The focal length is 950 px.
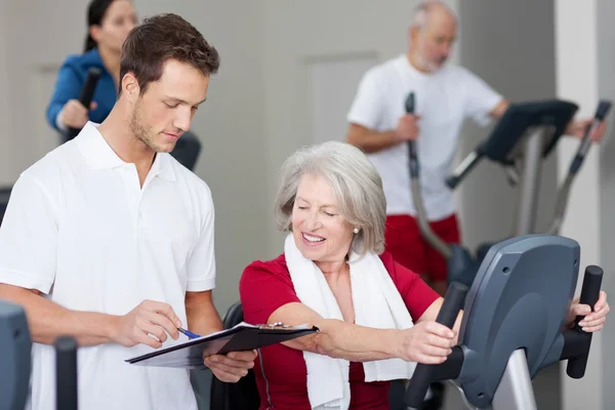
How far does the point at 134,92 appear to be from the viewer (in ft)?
6.42

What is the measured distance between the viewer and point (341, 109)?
20.3ft

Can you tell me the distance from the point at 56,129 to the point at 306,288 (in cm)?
159

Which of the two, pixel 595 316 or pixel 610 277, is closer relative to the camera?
pixel 595 316

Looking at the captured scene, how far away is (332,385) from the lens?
6.74 feet

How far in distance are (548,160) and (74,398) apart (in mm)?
5484

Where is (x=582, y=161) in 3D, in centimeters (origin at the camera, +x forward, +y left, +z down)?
(374, -109, -17)

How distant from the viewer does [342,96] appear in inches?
243

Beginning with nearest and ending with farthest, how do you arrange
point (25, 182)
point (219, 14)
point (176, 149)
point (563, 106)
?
1. point (25, 182)
2. point (176, 149)
3. point (563, 106)
4. point (219, 14)

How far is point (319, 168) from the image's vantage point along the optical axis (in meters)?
2.15

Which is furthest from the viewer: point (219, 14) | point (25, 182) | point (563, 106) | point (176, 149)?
point (219, 14)

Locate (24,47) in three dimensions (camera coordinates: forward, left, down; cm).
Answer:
(573, 172, -95)

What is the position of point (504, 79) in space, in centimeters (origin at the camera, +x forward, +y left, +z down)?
(623, -130, -83)

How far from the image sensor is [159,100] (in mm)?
1934

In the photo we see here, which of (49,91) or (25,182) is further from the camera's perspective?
(49,91)

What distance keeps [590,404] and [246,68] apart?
3.24 meters

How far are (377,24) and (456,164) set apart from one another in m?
1.00

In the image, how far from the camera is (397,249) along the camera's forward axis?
4.04 metres

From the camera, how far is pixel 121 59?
2.02m

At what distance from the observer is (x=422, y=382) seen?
1669 millimetres

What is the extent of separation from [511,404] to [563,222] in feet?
7.25

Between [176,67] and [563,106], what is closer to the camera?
[176,67]

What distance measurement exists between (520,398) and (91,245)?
895mm
